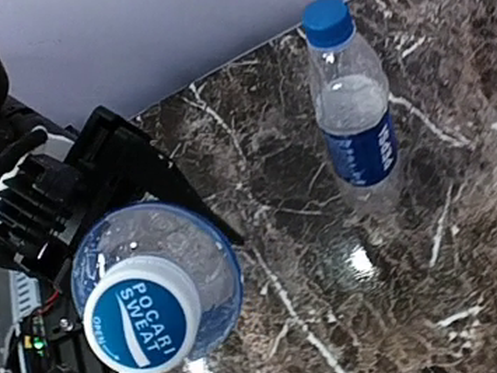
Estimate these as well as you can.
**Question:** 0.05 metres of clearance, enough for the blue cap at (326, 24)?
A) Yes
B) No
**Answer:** A

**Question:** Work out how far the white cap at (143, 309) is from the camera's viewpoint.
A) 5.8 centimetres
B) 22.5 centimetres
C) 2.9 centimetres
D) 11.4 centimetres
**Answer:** D

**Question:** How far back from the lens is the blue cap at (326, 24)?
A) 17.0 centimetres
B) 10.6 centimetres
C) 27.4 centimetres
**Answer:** C

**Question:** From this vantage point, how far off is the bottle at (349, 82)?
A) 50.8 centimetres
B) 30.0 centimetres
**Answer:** B

